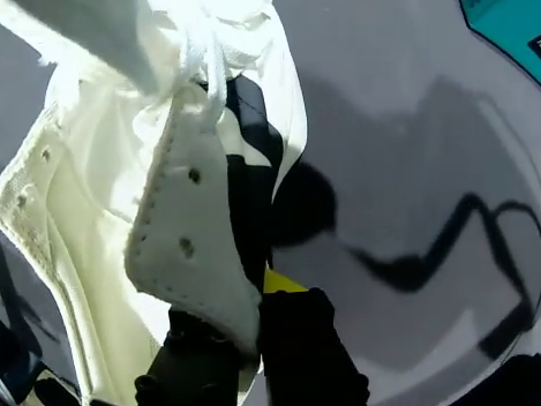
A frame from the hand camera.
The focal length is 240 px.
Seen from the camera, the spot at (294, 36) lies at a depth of 0.165 m.
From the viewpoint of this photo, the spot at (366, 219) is 0.177 m away.
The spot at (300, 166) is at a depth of 0.175 m.
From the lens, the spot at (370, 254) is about 0.180 m away.
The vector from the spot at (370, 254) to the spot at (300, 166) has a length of 0.089 m.
